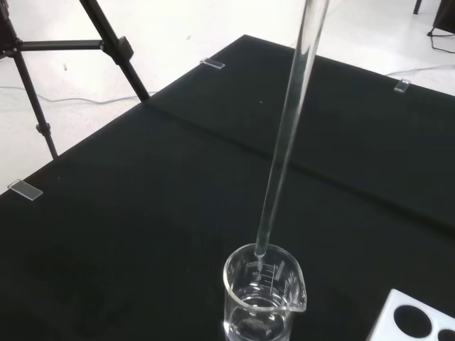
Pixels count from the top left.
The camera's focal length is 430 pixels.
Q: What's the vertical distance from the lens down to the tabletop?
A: The camera is at 40.2 centimetres.
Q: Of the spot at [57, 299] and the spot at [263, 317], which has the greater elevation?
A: The spot at [263, 317] is higher.
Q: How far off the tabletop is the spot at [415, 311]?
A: It's 8.3 centimetres up.
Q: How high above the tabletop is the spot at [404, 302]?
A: It's 8.3 centimetres up.
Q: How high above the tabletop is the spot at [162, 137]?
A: Its height is 0.0 centimetres.
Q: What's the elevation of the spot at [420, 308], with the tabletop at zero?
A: It's 8.3 centimetres up.
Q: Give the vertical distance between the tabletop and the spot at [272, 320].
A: Its height is 6.9 centimetres.
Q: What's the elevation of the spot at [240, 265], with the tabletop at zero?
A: It's 8.0 centimetres up.
